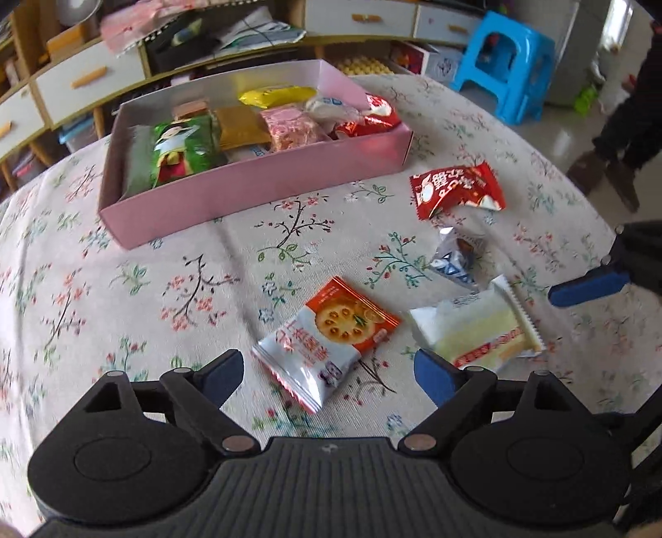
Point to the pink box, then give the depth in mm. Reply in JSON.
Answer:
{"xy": [257, 190], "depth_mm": 215}

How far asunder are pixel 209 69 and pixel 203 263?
0.94 metres

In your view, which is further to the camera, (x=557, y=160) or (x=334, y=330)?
(x=557, y=160)

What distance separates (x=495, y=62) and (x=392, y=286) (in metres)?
1.62

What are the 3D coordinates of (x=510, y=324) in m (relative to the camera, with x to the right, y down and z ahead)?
(0.116, 0.027, 0.171)

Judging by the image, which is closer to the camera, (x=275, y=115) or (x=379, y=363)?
(x=379, y=363)

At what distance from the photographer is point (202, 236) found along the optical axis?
20.9 cm

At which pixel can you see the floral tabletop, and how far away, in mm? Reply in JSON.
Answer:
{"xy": [124, 290], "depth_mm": 182}

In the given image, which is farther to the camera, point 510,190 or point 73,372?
point 510,190

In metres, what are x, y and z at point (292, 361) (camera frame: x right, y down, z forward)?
(-0.019, 0.044, 0.165)

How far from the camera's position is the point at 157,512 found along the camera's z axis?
35 mm

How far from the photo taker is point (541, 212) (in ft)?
0.83

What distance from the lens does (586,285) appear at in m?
0.13

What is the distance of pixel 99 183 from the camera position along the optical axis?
23.8 centimetres

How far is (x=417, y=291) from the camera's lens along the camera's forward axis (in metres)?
0.20

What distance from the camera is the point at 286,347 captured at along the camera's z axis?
0.544ft

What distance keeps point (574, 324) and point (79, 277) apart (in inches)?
15.51

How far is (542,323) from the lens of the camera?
18.8 cm

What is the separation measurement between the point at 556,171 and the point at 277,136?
33.5cm
